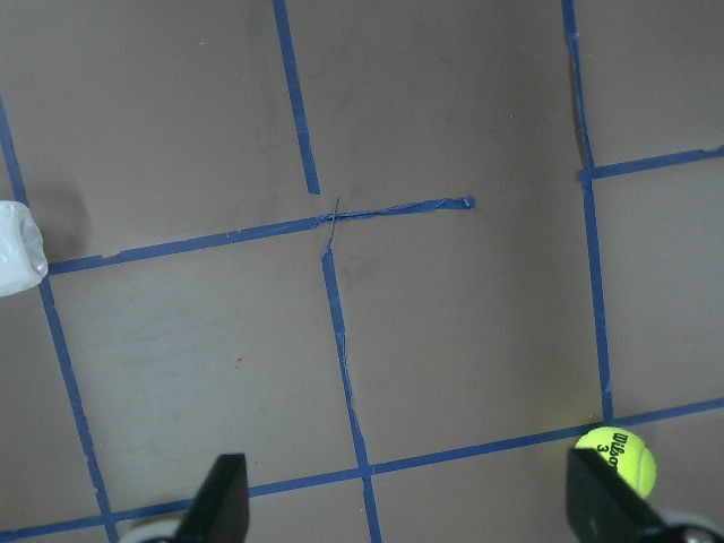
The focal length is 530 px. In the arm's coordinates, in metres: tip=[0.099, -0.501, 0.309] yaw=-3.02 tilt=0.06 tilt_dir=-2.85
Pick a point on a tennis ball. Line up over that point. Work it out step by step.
Tennis ball: at (619, 447)
Where the gripper would land: (361, 305)
Offset right in the picture: about 0.218 m
Offset up in the picture: about -0.123 m
Picture right, in the arm's axes = (cos(yaw), sin(yaw)) = (cos(-3.02), sin(-3.02)) = (-0.993, -0.121)
Picture up, in the arm's axes = (-sin(yaw), cos(yaw)) = (0.121, -0.993)
Move = offset right * picture right + offset up * picture up = 0.218 * (-0.993, -0.121) + (-0.123) * (0.121, -0.993) = (-0.231, 0.096) m
Goal = tip + move = (0.099, -0.501) + (-0.231, 0.096) = (-0.132, -0.405) m
Distance to move = sqrt((-0.231)^2 + 0.096^2) = 0.250 m
Lined up before the move (within 0.02 m)? 0.250 >= 0.02, so no
